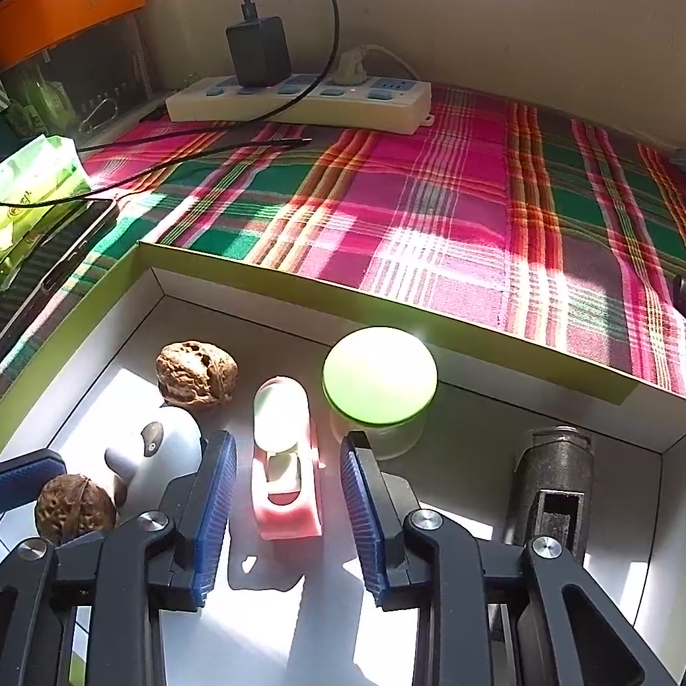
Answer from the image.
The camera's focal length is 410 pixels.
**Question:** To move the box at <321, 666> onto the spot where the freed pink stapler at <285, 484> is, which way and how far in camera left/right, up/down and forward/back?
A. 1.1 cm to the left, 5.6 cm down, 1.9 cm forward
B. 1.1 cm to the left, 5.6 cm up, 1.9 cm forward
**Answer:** B. 1.1 cm to the left, 5.6 cm up, 1.9 cm forward

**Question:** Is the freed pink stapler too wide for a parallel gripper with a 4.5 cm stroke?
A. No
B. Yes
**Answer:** A. No

